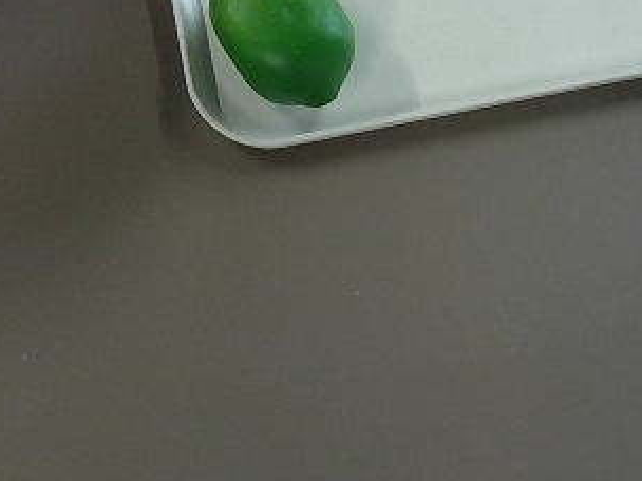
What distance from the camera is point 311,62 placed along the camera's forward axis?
0.377 metres

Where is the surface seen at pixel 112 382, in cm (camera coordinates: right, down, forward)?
(-8.0, 5.5, 39.0)

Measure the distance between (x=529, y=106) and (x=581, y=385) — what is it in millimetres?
118

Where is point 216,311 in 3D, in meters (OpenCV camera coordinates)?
(-0.041, 0.028, 0.396)

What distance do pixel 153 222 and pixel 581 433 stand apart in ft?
0.624

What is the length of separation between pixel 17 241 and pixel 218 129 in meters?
0.092

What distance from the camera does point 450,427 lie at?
38.8 centimetres

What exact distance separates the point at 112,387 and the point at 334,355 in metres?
0.087

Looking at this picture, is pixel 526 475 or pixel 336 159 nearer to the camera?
pixel 526 475

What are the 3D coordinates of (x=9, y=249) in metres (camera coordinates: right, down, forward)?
(-0.125, 0.003, 0.400)

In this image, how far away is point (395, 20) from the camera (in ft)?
1.383

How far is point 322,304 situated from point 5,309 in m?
0.125

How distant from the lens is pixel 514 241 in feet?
1.325

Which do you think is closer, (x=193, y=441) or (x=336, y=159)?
(x=193, y=441)

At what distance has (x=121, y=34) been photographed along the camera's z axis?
0.420 meters

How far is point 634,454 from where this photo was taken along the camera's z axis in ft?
1.269

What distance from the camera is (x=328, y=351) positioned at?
0.393 meters

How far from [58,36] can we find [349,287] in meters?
0.165

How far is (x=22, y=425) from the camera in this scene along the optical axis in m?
0.386

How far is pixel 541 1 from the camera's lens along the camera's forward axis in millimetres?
424
